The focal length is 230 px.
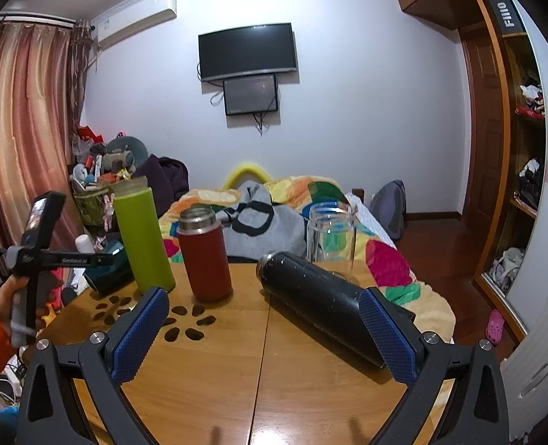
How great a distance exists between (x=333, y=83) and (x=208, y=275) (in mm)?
1764

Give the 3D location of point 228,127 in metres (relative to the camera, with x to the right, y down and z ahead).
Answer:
(-0.355, -0.762, 1.668)

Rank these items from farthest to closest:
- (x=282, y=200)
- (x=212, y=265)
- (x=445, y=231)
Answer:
(x=445, y=231)
(x=282, y=200)
(x=212, y=265)

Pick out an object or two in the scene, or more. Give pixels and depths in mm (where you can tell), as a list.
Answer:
- clear glass jar [331,236]
- red flask [205,254]: 274 mm
- black bottle [322,305]: 217 mm
- table [230,386]: 172 mm
- teal cup [111,267]
- tall green bottle [142,236]: 278 mm

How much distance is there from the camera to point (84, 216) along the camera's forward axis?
1.48 metres

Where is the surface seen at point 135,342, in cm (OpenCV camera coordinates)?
(-5.5, 4.8, 6.8)

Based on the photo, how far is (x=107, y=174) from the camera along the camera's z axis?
147.8 cm

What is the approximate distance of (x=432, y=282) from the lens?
1138 millimetres

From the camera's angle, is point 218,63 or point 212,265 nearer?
point 212,265

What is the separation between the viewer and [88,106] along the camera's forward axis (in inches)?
59.42

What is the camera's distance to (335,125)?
1.63 metres

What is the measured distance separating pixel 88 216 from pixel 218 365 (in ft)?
6.62

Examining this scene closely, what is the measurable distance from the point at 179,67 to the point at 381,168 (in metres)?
1.91

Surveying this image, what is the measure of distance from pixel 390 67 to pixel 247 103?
1.25 metres

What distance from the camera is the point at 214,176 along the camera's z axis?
6.023ft

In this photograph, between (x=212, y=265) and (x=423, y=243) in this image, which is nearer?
(x=212, y=265)

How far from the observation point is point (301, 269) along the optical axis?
0.863 feet

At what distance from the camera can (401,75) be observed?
55.13 inches
